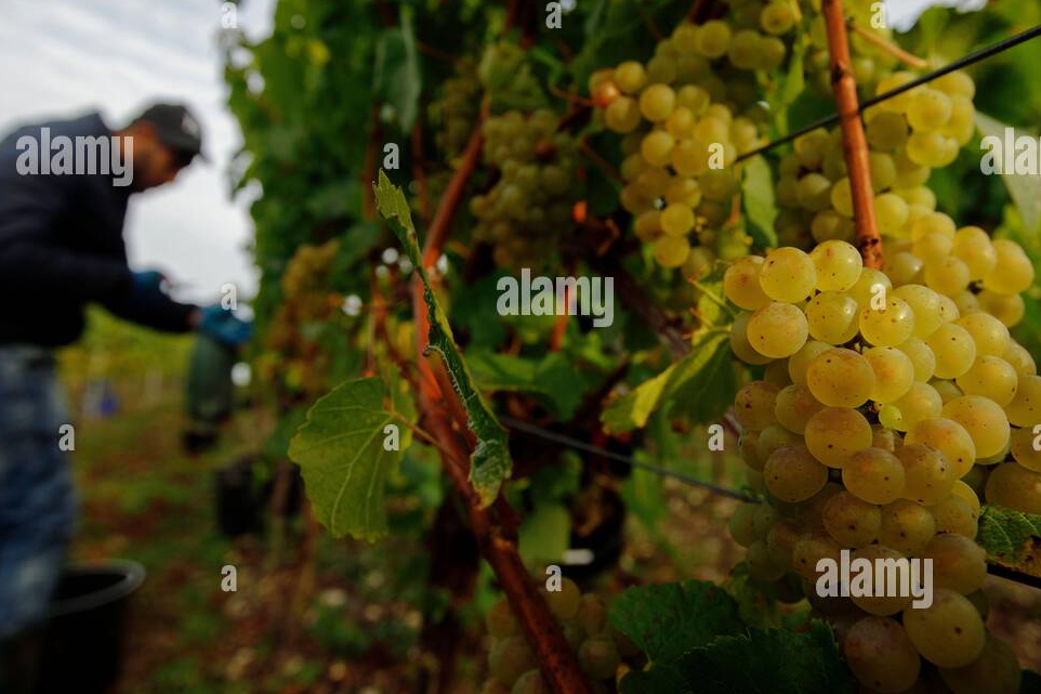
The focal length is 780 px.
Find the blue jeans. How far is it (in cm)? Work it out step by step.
Location: (18, 478)
Edges: (7, 345), (26, 627)
Size in the image = sqrt((26 - 7)**2 + (627 - 345)**2) = 283 px
True size ~ 66.7 cm
Distance = focal length * true size / size in the image = 780 * 66.7 / 283 = 183.8 cm
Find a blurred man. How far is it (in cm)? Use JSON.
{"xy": [18, 392], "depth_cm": 182.5}
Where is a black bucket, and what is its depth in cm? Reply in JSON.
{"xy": [86, 632], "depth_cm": 201.6}
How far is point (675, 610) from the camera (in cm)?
56.9
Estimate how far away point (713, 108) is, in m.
0.696
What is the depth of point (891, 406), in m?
0.528
